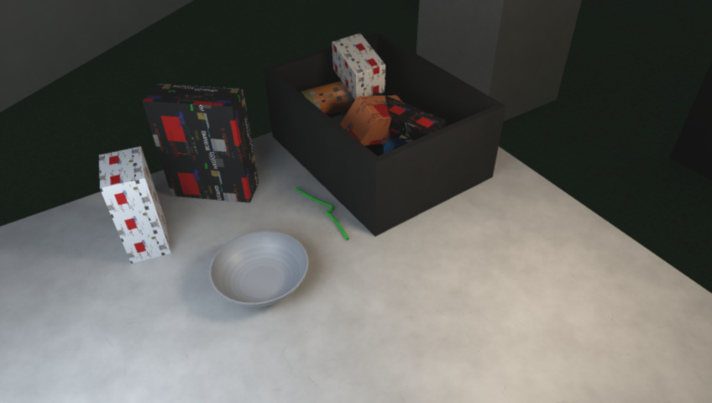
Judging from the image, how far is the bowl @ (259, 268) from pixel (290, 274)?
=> 2.3 in
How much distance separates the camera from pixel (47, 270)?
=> 38.1 in
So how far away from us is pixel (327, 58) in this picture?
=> 48.1 in
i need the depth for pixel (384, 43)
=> 49.5 in
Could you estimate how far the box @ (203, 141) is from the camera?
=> 39.6 in
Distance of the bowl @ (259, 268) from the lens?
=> 37.7 in
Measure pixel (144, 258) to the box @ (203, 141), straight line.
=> 9.1 in
